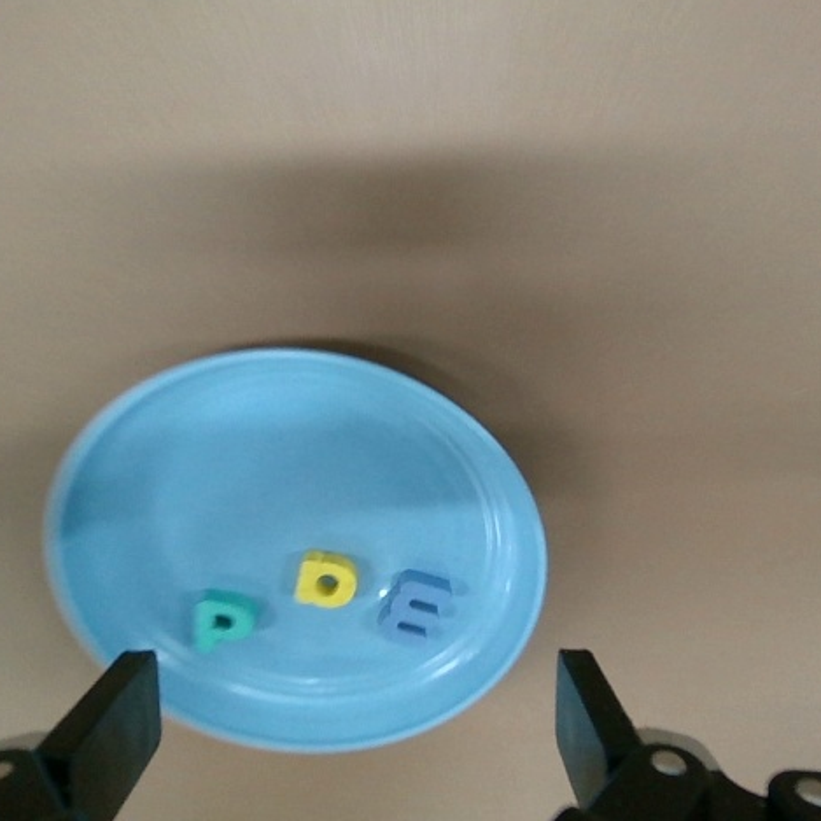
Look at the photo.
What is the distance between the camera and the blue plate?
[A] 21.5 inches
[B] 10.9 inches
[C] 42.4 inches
B
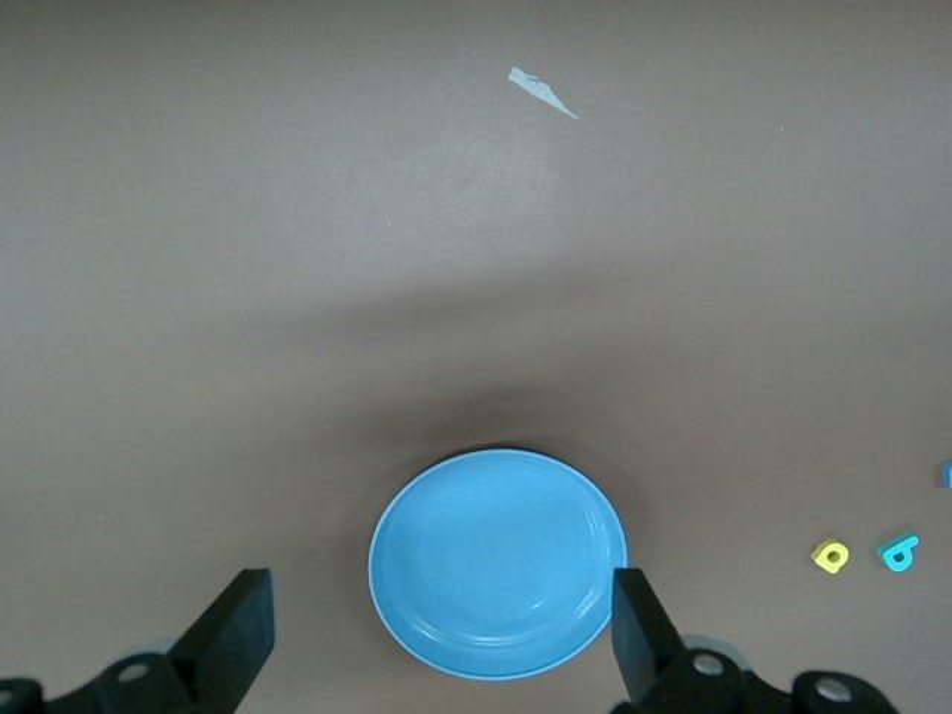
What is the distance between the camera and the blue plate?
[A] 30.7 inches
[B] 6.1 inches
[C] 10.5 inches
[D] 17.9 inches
D
